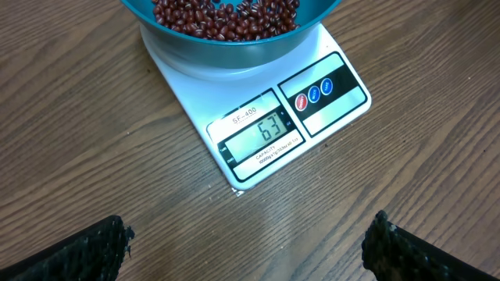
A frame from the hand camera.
**Question:** The white scale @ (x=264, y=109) is the target. How far do I shift sideways and vertically to align (centimeters)?
**Answer:** right: 1.2 centimetres and up: 0.0 centimetres

**Question:** Work out how much the end effector should move sideways and vertically to point at the blue bowl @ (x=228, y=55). (in centimeters)
**Answer:** left: 1.3 centimetres and up: 5.1 centimetres

**Question:** how far in front of the tool tip is the blue bowl, along the approach
(in centimeters)
**Answer:** 9.2 centimetres

